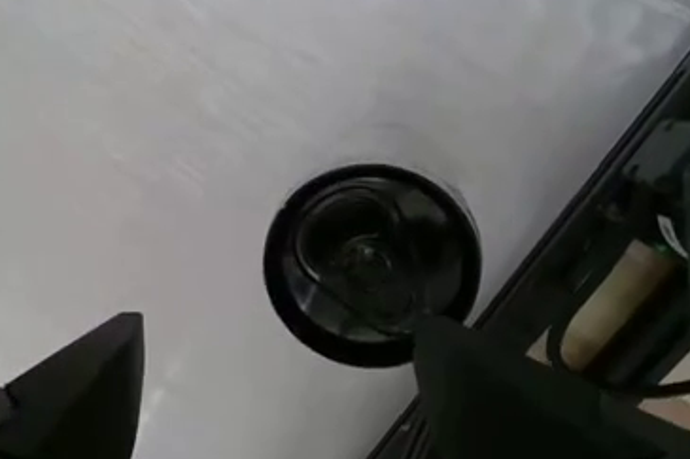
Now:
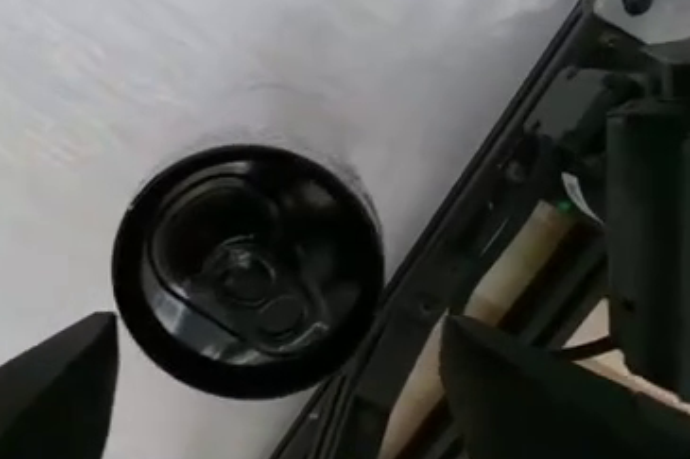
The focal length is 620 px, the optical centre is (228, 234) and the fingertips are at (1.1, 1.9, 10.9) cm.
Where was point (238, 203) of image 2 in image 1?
[367, 209]
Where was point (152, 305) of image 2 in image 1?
[291, 286]
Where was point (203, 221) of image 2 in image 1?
[338, 221]
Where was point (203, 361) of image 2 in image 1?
[328, 335]
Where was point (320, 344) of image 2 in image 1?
[425, 323]
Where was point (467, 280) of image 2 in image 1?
[564, 311]
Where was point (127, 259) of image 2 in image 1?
[274, 249]
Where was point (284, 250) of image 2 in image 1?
[400, 248]
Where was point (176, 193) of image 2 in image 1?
[318, 198]
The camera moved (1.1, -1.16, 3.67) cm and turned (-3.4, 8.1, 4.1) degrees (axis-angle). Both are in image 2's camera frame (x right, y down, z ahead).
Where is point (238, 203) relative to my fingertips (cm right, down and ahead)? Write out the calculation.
In image 1: (367, 209)
Lens distortion: small
With the camera's turn undone = (367, 209) rotated by (3.4, -8.1, -4.1) degrees = (274, 166)
Disparity in y = 166 - 203 = -37 px
Pixels from centre = 166 - 234 = -68 px
Depth = (focal length * move down - pixels from centre * move ahead) / disparity = (620 * (-1.16) - (-68) * 3.67) / (-37) = (-719.2 - (-249.56)) / (-37) = -469.64 / (-37) = 12.7 cm
Right of the camera = (x - centre x) * depth / focal length = (238 - 228) * 12.7 / 620 = 0.2 cm
Down from the camera = (y - centre y) * depth / focal length = (203 - 234) * 12.7 / 620 = -0.6 cm
Offset = (right, down, depth) - fingertips = (0.2, -0.6, 12.7) - (1.1, 1.9, 10.9) = (-0.9, -2.5, 1.8) cm
Would the fingertips close on that exact spot? no
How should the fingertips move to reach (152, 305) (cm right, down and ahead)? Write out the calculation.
In image 1: (291, 286)
Lens distortion: small
With the camera's turn undone = (291, 286) rotated by (3.4, -8.1, -4.1) degrees = (205, 247)
Disparity in y = 247 - 305 = -58 px
Pixels from centre = 247 - 234 = 13 px
Depth = (focal length * move down - pixels from centre * move ahead) / disparity = (620 * (-1.16) - 13 * 3.67) / (-58) = (-719.2 - 47.71) / (-58) = -766.91 / (-58) = 13.2 cm
Right of the camera = (x - centre x) * depth / focal length = (152 - 228) * 13.2 / 620 = -1.6 cm
Down from the camera = (y - centre y) * depth / focal length = (305 - 234) * 13.2 / 620 = 1.5 cm
Offset = (right, down, depth) - fingertips = (-1.6, 1.5, 13.2) - (1.1, 1.9, 10.9) = (-2.7, -0.4, 2.3) cm
Would the fingertips close on that exact spot? no
